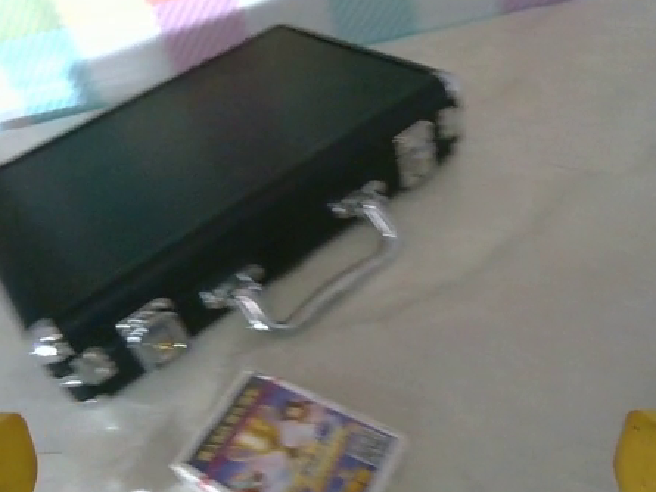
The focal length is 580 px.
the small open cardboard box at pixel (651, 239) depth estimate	no small open cardboard box in view
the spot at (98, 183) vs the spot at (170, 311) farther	the spot at (98, 183)
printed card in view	1
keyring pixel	not in view
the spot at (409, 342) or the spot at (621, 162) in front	the spot at (409, 342)
